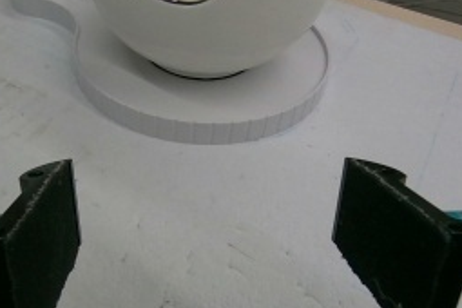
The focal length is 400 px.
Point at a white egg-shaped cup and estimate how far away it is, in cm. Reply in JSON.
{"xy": [209, 31], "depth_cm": 18.7}
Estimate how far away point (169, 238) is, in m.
0.18
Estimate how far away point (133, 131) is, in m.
0.22
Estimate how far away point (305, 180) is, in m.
0.20
